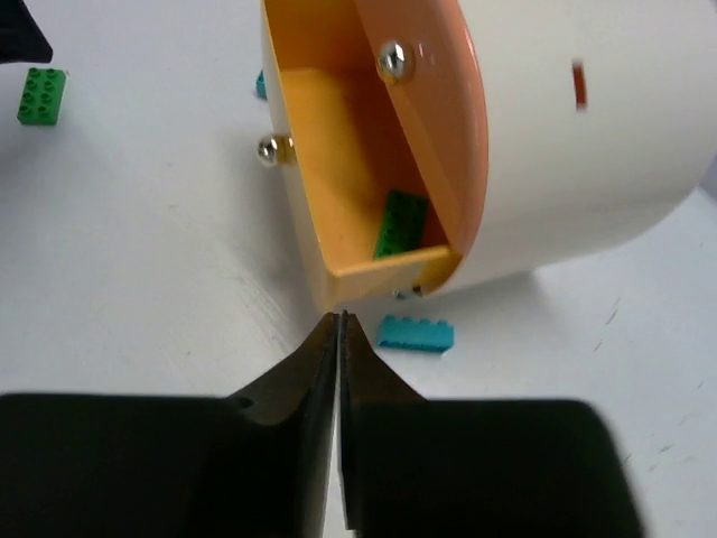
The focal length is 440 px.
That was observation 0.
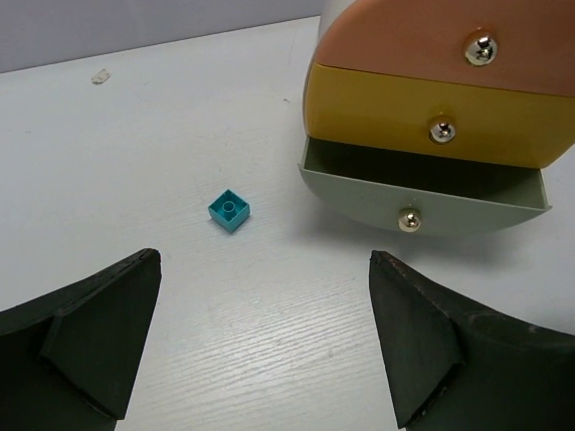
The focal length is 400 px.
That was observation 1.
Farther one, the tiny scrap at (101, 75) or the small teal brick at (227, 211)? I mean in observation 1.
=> My answer is the tiny scrap.
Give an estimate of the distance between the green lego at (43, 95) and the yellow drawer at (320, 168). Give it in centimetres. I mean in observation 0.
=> 31.7 cm or so.
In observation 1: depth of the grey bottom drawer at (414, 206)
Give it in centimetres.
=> I'd say 36.8 cm.
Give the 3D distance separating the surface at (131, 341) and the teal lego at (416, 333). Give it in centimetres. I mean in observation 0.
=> Best guess: 24.4 cm.
